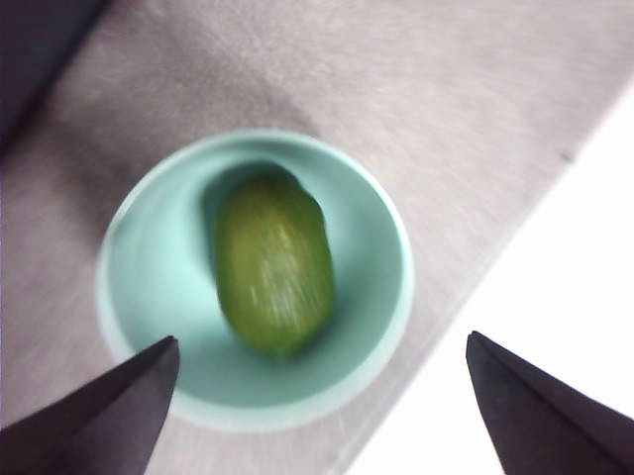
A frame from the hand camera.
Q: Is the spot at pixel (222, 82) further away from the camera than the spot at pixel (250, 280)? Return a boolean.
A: True
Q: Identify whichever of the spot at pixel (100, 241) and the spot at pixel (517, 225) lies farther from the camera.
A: spot at pixel (517, 225)
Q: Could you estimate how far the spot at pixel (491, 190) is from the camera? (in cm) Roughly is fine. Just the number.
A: 25
